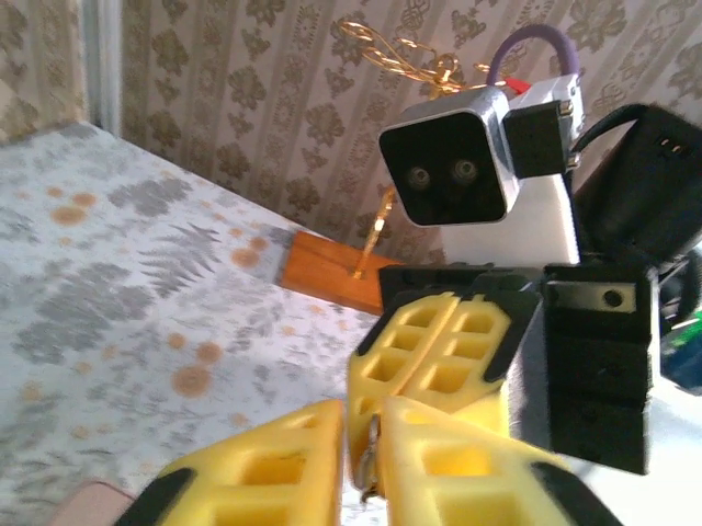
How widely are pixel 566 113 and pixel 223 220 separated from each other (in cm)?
60.2

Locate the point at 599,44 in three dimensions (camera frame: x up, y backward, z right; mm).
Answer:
(272, -524, 303)

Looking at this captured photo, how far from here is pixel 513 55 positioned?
555 millimetres

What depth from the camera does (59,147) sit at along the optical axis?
0.670m

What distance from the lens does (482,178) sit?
0.144 metres

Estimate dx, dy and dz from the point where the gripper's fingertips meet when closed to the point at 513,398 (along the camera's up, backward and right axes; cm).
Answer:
(-0.1, -1.9, 4.0)

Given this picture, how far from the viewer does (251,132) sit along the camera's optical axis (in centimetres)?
72.7

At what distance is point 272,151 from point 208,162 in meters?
0.137

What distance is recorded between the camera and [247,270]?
610 mm

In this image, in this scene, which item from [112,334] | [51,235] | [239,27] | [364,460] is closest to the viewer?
[364,460]

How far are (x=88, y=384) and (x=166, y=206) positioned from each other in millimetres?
312

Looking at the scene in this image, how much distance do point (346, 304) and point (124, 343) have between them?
0.943 ft

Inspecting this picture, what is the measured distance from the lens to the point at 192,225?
64.0 cm

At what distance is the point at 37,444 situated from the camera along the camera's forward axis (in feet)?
1.200

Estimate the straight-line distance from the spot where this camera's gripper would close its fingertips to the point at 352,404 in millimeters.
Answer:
25

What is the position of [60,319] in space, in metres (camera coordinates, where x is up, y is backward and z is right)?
(-0.060, -0.456, -0.317)

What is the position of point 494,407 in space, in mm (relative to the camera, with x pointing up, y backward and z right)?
(-35, -104, 34)

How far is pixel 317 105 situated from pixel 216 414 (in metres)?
0.474

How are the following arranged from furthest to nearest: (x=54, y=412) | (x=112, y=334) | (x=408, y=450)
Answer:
1. (x=112, y=334)
2. (x=54, y=412)
3. (x=408, y=450)

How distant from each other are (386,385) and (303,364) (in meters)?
0.417

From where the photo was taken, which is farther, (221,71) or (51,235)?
(221,71)

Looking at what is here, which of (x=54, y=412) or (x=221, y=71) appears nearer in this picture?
(x=54, y=412)

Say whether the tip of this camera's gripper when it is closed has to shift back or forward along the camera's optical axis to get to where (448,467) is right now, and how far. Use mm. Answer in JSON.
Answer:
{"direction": "back", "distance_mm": 31}

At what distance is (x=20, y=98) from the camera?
2.077 ft

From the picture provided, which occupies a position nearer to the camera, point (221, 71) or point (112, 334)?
point (112, 334)

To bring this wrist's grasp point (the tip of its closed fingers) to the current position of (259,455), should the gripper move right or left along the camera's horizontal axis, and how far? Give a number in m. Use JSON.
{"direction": "left", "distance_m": 0.018}

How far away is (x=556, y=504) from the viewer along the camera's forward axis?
5.9 centimetres
